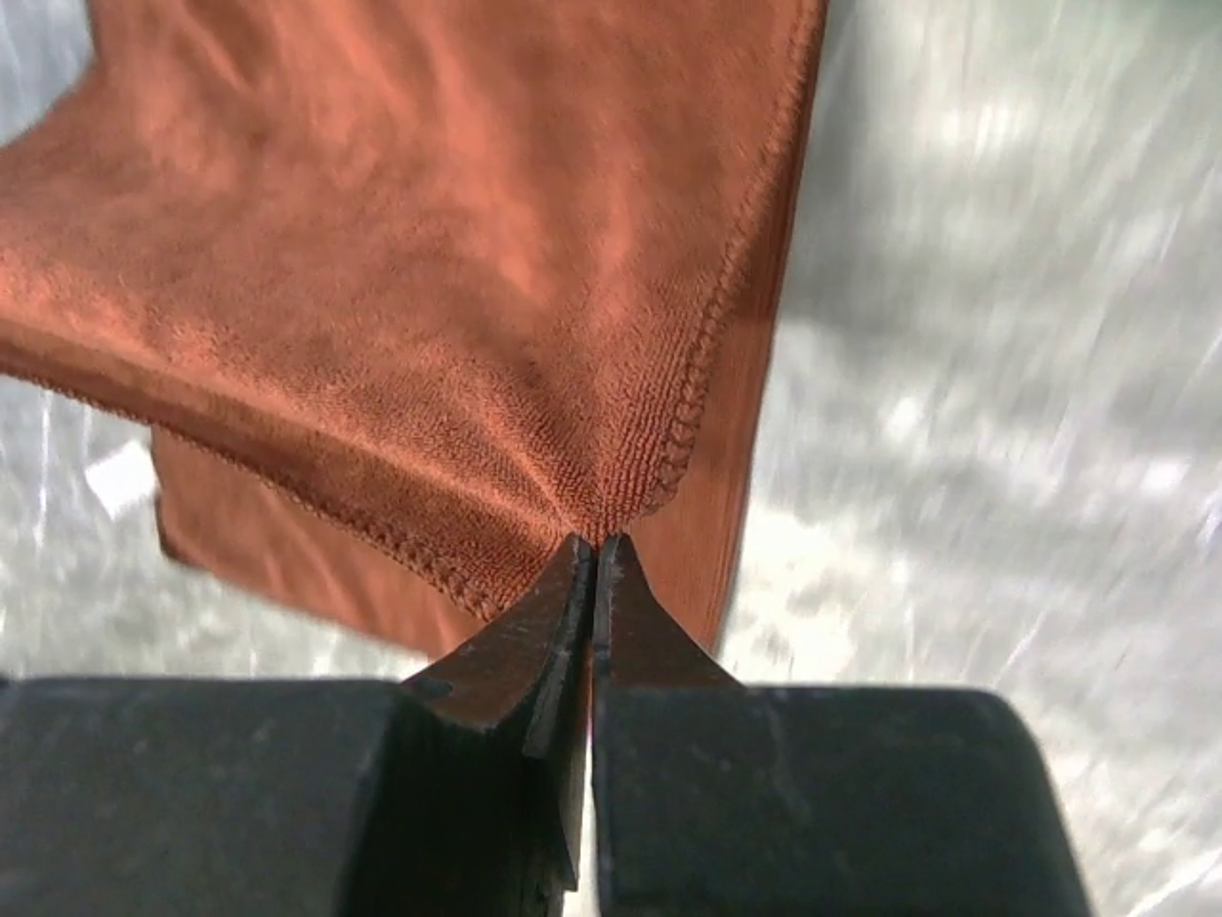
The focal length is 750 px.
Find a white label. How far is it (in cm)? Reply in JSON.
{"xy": [121, 478], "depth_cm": 38.7}
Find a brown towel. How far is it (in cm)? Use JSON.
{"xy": [417, 258], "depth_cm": 22.7}
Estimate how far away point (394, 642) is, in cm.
34.3
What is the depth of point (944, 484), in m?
0.232
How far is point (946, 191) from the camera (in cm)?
20.8
